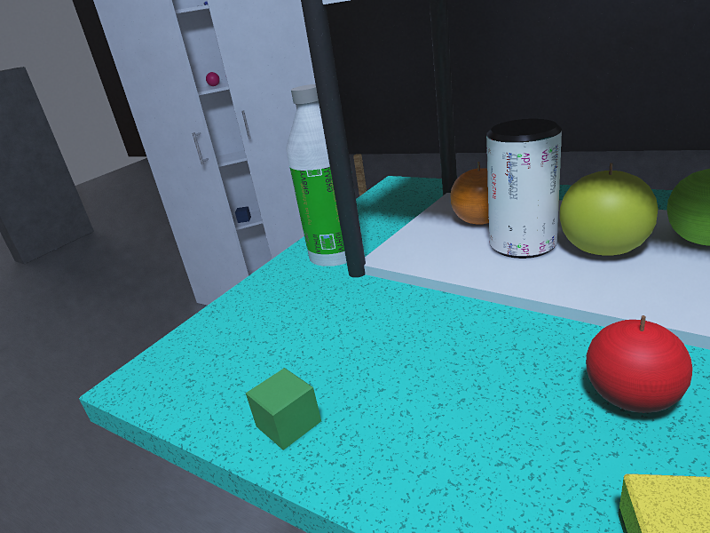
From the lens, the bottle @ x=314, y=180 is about 52.9 centimetres away.
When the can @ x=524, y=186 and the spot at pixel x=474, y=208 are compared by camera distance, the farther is the spot at pixel x=474, y=208.
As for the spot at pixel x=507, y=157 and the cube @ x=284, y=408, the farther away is the spot at pixel x=507, y=157.
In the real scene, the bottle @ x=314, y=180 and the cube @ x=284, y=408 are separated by 26.5 centimetres, point to point.
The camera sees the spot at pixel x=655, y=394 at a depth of 30.3 centimetres.
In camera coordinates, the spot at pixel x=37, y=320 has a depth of 250.2 centimetres.
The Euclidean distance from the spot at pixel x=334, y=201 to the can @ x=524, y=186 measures 19.1 centimetres.
